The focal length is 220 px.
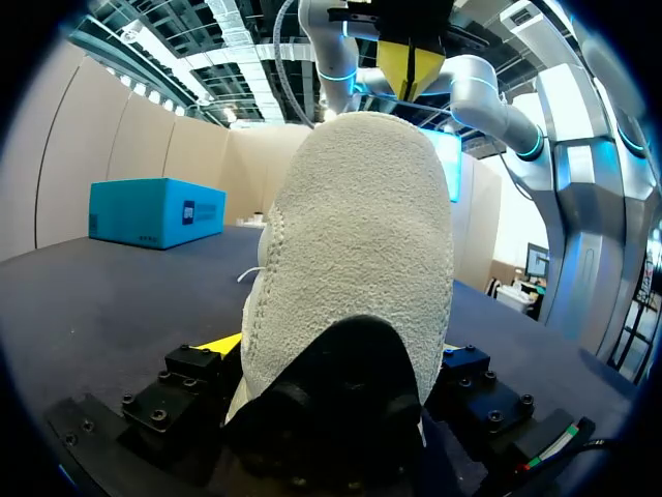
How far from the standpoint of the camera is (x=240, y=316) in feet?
0.602

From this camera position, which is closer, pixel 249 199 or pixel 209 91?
pixel 249 199

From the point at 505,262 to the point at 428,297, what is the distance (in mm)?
3097

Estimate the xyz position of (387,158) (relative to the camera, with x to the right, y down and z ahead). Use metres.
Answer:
(0.017, -0.028, 0.060)

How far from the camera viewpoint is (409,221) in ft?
0.192

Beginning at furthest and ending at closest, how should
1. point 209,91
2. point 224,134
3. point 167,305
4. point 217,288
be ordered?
1. point 209,91
2. point 224,134
3. point 217,288
4. point 167,305

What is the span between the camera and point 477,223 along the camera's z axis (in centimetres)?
221.0

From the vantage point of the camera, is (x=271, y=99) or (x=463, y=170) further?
(x=271, y=99)

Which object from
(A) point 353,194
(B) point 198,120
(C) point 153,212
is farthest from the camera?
(B) point 198,120

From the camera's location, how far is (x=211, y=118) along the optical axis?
4131 mm

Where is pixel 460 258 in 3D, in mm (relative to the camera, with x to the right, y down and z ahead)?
(1538, 57, 2235)

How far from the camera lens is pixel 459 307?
0.278 metres

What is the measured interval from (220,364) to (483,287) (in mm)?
3214

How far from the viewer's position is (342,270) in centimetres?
5.7

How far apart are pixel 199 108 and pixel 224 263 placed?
18.892ft

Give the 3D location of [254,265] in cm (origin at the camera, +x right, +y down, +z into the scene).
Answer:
(-12.7, 2.1, 36.0)

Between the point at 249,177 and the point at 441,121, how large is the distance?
3.939m

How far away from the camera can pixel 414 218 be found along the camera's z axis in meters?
0.059

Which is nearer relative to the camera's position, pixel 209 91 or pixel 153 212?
pixel 153 212

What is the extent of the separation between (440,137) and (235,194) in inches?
89.44

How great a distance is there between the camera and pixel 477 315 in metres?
0.248

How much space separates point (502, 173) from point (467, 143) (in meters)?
1.206

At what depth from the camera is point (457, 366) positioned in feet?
0.201
